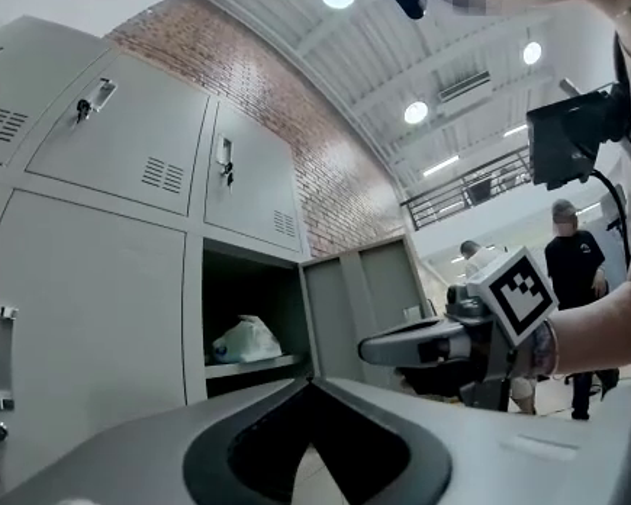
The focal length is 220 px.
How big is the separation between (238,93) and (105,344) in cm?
187.5

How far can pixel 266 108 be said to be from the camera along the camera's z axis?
5.555 ft

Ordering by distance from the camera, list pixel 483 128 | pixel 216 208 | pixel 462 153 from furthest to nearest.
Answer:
pixel 462 153, pixel 483 128, pixel 216 208

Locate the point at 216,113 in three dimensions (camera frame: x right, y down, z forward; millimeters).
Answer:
(-252, -370, 502)

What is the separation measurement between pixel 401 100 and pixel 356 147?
157.3cm

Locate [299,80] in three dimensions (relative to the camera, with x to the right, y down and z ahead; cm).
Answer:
(-20.6, -256.4, 285.6)

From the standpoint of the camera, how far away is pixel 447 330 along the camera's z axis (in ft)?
0.576

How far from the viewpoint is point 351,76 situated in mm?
3408

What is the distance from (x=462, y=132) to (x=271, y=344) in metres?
5.878

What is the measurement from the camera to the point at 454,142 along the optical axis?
4475mm

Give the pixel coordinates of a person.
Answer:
(572, 273)

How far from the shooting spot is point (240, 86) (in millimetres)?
1509

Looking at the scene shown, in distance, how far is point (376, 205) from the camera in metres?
3.109

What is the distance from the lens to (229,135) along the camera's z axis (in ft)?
1.676

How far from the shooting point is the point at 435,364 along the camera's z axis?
171mm

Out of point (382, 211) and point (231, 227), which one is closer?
point (231, 227)

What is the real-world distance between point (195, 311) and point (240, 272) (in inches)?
8.73

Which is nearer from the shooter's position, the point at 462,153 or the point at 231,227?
the point at 231,227
